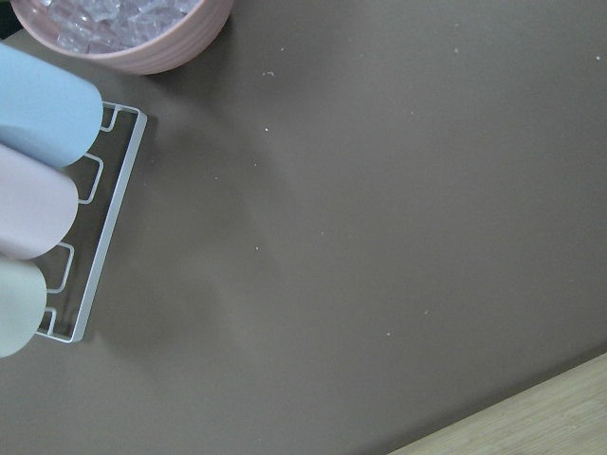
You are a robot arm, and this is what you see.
Q1. Point (x=198, y=146) closer than 20 centimetres to the lens? Return a boolean.
A1. False

Q2. the depth at point (x=174, y=385)? Measure in centimetres.
A2. 38.5 centimetres.

Q3. Let me know the depth of point (x=545, y=20). Measure in centimetres.
A3. 37.2 centimetres.

Q4. Point (x=130, y=79) — depth? Measure in centimetres.
A4. 43.6 centimetres.

Q5. Is point (x=227, y=341) more than 80 centimetres from where the picture was taken? Return a boolean.
A5. False

